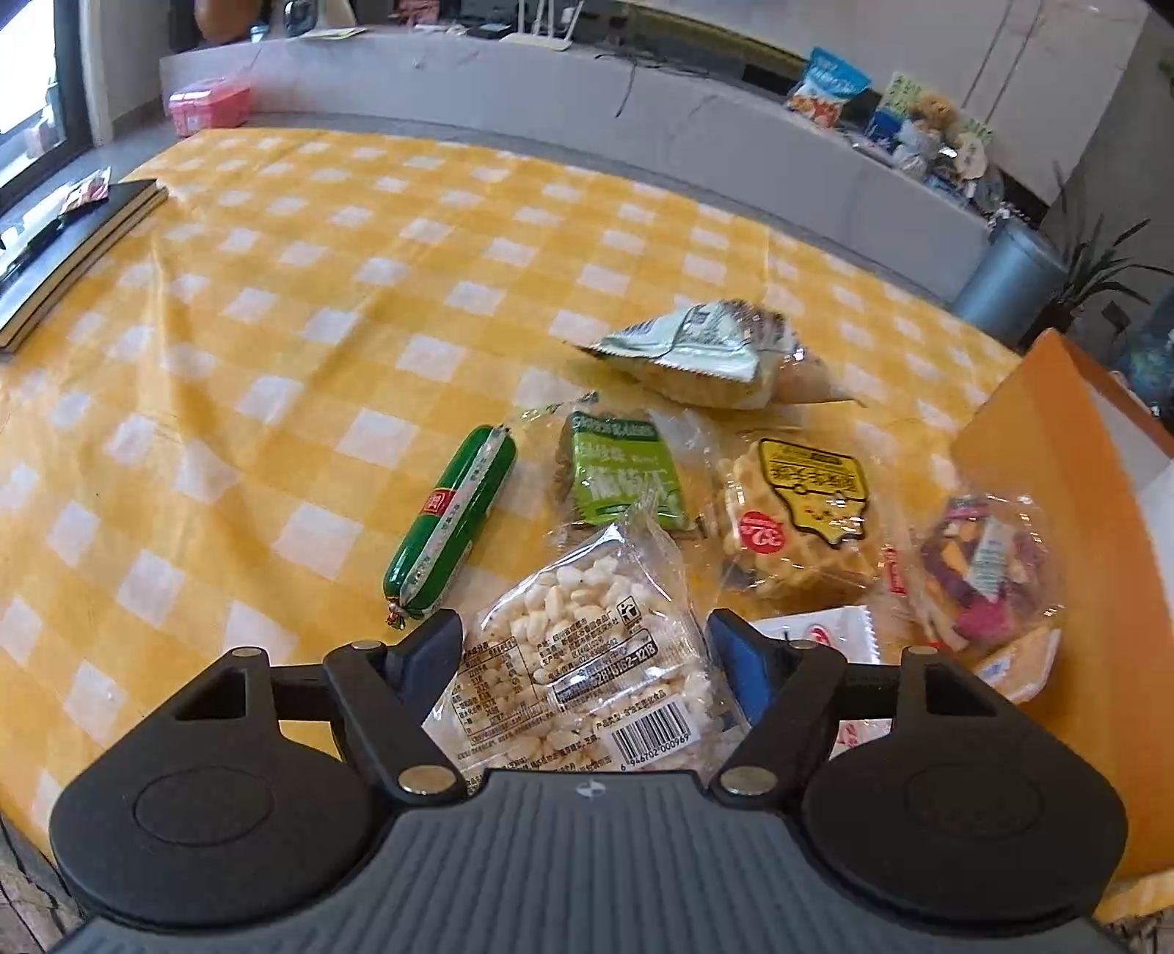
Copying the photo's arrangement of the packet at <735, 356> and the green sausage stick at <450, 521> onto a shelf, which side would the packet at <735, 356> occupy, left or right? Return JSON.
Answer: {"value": "right"}
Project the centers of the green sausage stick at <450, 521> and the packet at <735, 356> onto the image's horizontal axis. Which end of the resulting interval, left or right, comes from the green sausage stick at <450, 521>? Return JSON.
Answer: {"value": "left"}
